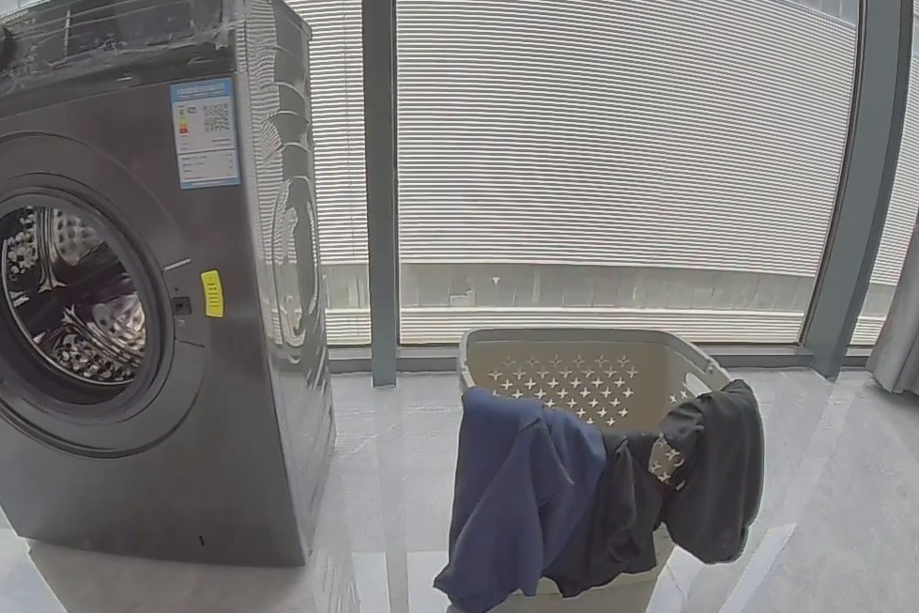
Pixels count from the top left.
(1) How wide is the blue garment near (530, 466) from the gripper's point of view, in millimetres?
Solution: Something like 160 millimetres.
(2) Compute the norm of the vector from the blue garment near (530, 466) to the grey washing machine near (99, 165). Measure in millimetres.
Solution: approx 583 millimetres
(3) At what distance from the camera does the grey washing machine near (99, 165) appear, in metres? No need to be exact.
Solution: Looks like 0.46 metres.
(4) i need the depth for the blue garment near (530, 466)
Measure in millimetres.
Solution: About 523 millimetres from the camera.
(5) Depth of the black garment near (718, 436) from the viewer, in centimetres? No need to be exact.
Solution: Around 52 centimetres.
